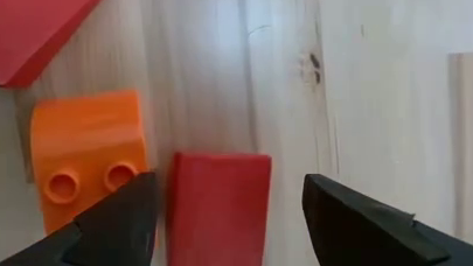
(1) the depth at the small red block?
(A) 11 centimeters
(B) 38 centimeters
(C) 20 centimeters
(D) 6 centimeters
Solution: (A) 11 centimeters
